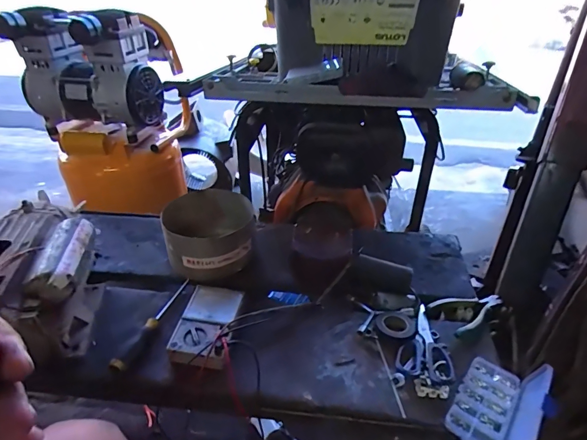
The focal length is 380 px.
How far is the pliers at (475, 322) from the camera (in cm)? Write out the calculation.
Edge pixels: (426, 308), (502, 303)
True size parallel to the image plane ≈ 13.7 cm
Size in the image = √((502 - 426)² + (308 - 303)²) = 76 px
Depth = focal length · true size / size in the image = 380 · 13.7 / 76 = 68.5 cm
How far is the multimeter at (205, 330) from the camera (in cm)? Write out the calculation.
Edge pixels: (215, 287), (192, 365)
True size parallel to the image plane ≈ 13.4 cm
Size in the image = √((215 - 192)² + (365 - 287)²) = 81 px
Depth = focal length · true size / size in the image = 380 · 13.4 / 81 = 62.9 cm
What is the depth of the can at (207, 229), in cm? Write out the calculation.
Edge pixels: (161, 227), (255, 227)
True size parallel to the image plane ≈ 18.8 cm
Size in the image = 255 - 161 = 94 px
Depth = focal length · true size / size in the image = 380 · 18.8 / 94 = 76.0 cm
